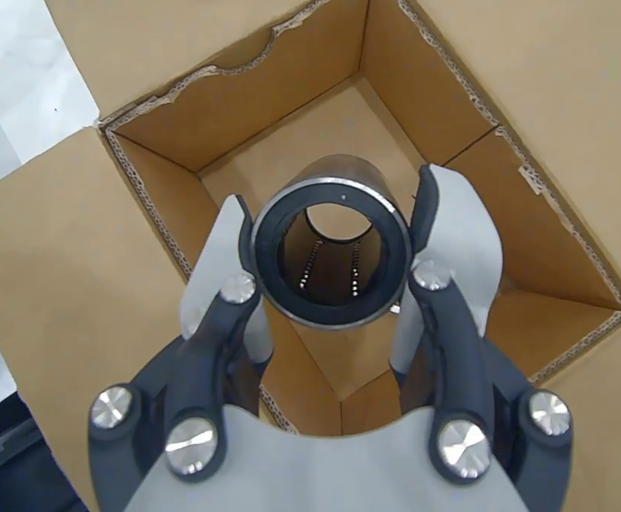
Q: How far off is the surface at (334, 368) from whoever took this picture?
[1] 24.0 cm
[2] 39.1 cm
[3] 63.8 cm
A: 2
Q: What is the range offset of the surface at (91, 234) behind the surface at (164, 507)?
[1] 4.6 cm
[2] 9.2 cm
[3] 18.2 cm
[4] 36.3 cm
A: 3
Q: Which is nearer to the camera, would you say: the surface at (165, 85) or the surface at (310, 351)?
[1] the surface at (310, 351)
[2] the surface at (165, 85)
A: 2
Q: Tell me how far into the scene the surface at (588, 337) sits, measured from the camera.
[1] 22.4 cm
[2] 36.6 cm
A: 1
Q: If I drew a straight line from the surface at (62, 158) to the surface at (334, 368), how long would it be?
[1] 30.2 cm
[2] 15.5 cm
A: 1
Q: What distance is the surface at (62, 158) from the camera at?
[1] 24.2 cm
[2] 50.1 cm
A: 1
